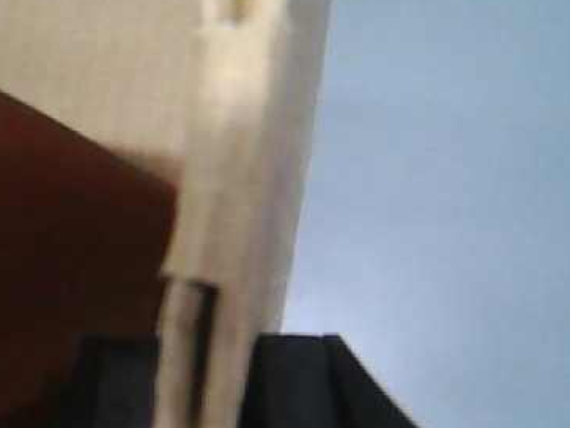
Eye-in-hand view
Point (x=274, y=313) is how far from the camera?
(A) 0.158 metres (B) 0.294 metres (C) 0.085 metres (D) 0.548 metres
A
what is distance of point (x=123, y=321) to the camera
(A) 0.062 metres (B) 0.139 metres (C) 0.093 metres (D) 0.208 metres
D
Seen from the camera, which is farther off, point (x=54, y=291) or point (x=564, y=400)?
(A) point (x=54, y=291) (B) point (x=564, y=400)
B
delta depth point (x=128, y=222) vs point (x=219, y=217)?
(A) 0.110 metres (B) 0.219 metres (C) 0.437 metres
A
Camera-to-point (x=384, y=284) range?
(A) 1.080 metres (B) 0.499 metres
A
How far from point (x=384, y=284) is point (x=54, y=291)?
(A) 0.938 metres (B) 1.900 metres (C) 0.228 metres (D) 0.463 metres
A
